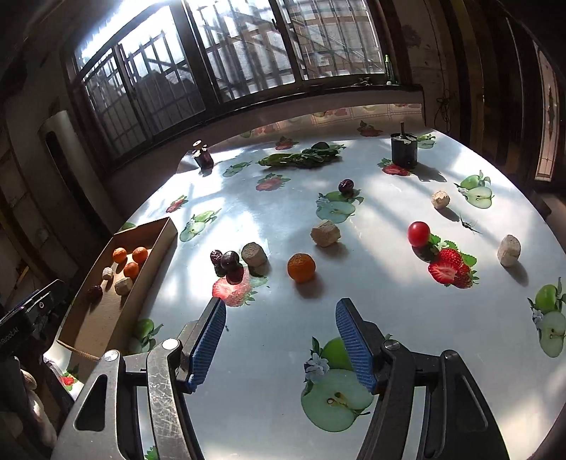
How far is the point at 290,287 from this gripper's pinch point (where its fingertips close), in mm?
112

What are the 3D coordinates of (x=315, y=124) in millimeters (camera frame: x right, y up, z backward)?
(114, 381, -607)

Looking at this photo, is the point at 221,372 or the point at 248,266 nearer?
the point at 221,372

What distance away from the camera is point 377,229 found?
10.56 inches

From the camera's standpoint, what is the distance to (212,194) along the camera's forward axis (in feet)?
1.612

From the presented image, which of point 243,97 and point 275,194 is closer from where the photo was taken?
point 275,194

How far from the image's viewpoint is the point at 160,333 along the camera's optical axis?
0.232m

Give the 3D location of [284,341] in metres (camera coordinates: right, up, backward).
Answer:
(0.004, -0.093, -0.193)

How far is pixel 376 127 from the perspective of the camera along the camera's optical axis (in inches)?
21.61

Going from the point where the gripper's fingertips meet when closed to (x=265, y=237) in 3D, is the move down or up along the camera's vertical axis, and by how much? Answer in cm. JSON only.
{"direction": "up", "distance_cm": 4.6}

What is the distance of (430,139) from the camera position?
0.420 m

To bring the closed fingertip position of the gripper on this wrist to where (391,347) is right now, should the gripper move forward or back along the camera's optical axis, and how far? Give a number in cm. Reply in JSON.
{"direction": "back", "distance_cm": 5.9}

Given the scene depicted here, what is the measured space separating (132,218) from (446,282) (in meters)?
0.691

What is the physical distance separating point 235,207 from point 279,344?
28.5cm

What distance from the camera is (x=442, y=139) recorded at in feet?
1.266

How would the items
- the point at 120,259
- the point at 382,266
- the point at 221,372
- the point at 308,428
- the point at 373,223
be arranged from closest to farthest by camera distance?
the point at 308,428 → the point at 221,372 → the point at 382,266 → the point at 373,223 → the point at 120,259

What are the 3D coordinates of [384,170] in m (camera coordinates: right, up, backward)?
(0.207, 0.146, -0.377)

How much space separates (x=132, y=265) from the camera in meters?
0.321

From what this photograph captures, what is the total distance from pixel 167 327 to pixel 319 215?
0.872 ft

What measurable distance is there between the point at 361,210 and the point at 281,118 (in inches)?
44.18

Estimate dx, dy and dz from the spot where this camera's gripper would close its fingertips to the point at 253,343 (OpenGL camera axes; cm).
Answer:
(-2.7, -6.2, -7.0)

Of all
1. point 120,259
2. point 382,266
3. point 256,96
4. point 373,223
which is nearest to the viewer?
point 382,266

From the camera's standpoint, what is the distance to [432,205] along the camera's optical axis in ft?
0.884

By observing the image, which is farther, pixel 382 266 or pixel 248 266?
pixel 248 266

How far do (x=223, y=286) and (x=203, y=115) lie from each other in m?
1.507

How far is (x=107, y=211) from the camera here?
151.1 centimetres

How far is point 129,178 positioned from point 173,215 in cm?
160.7
